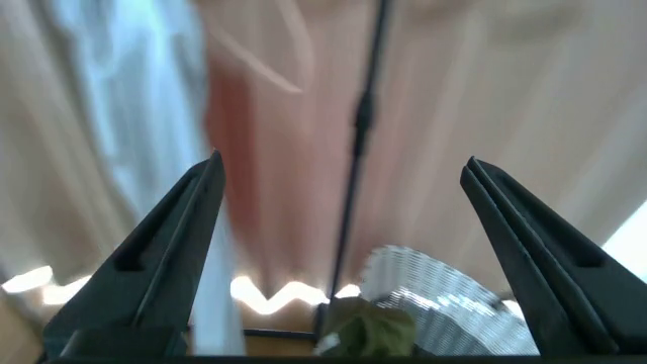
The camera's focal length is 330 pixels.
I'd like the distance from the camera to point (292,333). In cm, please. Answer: 96.1 centimeters
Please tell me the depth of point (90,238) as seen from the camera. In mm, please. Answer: 819 millimeters
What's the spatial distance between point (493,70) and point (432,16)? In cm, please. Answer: 18.9 centimeters
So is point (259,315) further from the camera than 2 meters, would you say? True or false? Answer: false
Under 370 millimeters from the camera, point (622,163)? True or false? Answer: false
